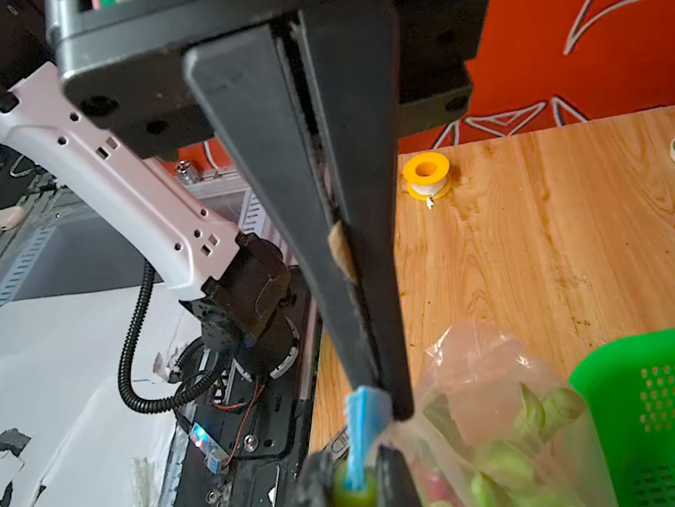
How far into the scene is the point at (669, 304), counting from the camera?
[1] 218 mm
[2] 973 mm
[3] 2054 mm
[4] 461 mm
4
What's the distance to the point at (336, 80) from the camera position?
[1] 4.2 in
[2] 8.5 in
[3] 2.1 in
1
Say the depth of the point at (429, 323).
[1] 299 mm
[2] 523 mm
2
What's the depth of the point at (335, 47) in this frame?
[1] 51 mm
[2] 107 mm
2
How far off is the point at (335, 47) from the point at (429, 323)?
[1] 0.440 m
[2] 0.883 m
1
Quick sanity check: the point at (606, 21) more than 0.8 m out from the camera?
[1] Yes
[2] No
2
